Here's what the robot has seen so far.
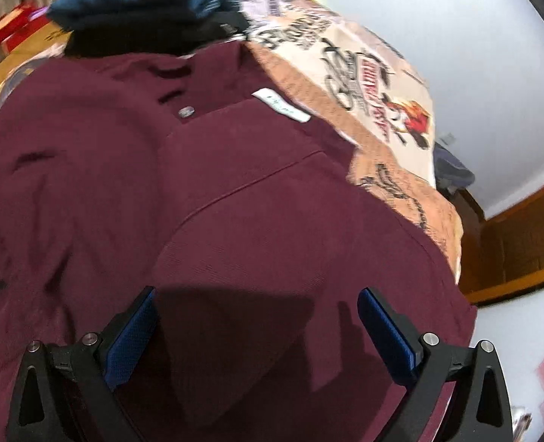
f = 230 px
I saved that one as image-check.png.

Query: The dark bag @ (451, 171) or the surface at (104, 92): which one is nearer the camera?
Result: The surface at (104, 92) sits closer.
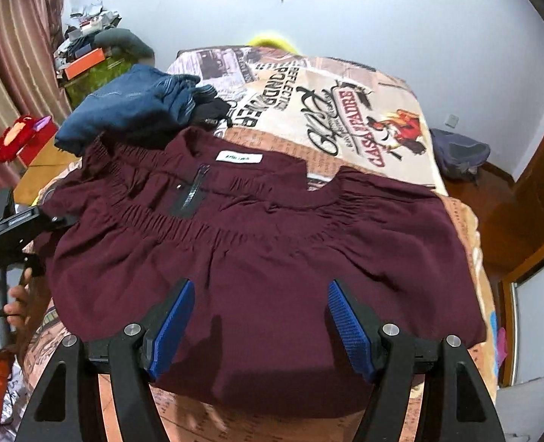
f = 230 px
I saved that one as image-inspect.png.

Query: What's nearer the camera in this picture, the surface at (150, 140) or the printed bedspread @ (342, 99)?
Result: Closer: the surface at (150, 140)
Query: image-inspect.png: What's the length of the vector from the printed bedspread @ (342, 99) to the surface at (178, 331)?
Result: Roughly 57 centimeters in a straight line.
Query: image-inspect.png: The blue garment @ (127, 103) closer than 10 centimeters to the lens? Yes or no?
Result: no
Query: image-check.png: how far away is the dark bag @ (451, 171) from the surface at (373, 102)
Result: Looks like 110 centimeters.
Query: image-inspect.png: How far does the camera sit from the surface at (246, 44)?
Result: About 109 centimeters.
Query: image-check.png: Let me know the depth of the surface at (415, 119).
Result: Estimated at 44 centimeters.
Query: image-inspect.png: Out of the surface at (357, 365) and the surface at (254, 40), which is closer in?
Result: Closer: the surface at (357, 365)
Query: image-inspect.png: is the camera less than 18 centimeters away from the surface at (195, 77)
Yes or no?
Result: no
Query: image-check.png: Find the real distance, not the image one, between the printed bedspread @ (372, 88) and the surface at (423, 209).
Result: They're about 33 centimeters apart.
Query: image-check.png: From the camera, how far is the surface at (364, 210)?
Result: About 20 centimeters from the camera.
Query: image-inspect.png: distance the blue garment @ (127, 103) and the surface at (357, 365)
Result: Looks like 37 centimeters.
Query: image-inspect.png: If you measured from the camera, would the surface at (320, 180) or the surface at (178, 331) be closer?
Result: The surface at (178, 331), I think.
